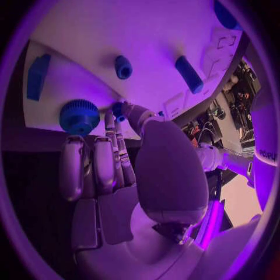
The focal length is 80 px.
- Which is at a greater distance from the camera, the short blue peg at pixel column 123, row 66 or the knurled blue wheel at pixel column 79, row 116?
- The knurled blue wheel
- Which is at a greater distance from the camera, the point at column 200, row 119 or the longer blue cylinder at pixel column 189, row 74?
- The point at column 200, row 119
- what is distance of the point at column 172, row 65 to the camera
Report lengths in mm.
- 77 millimeters
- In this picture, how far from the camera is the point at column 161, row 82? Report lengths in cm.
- 10 centimeters
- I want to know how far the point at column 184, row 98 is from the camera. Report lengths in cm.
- 17 centimeters
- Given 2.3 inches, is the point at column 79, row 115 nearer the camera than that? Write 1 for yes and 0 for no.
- 0
